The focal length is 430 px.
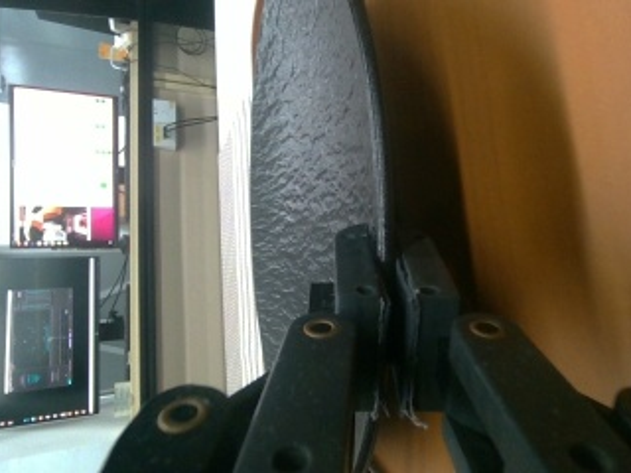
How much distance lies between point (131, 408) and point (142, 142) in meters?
0.810

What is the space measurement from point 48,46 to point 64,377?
10.426 ft

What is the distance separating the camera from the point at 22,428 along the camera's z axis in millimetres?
1532

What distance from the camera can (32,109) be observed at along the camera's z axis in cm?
167.1

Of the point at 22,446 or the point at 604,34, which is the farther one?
the point at 22,446

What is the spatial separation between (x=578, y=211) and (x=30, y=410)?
195.5 centimetres

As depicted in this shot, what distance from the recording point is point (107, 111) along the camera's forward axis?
1.765 meters

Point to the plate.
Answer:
(306, 178)

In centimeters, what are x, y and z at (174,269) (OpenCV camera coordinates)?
(-48.0, 11.1, 149.0)

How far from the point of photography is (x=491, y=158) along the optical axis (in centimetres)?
11.4

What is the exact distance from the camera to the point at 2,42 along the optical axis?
3536 mm

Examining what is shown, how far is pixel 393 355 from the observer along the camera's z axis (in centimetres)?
8.4

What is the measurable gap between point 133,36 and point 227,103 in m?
1.401

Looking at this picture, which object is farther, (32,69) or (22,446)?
(32,69)

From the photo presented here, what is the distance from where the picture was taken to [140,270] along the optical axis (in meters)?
1.150

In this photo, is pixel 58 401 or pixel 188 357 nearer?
pixel 188 357

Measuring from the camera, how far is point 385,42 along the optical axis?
16.1 centimetres

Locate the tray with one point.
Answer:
[318, 144]

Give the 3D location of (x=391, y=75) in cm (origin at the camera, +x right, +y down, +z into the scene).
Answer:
(2.8, -6.0, 15.7)
